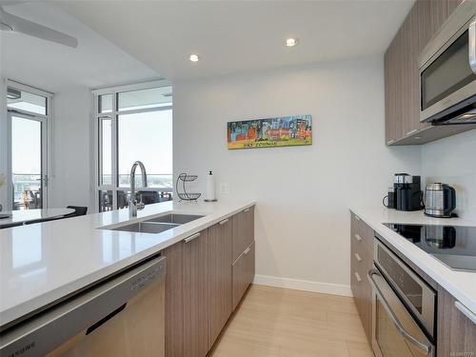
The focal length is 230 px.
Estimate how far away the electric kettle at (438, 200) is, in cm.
164.2
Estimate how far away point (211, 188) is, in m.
2.738
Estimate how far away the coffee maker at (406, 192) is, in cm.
197.3
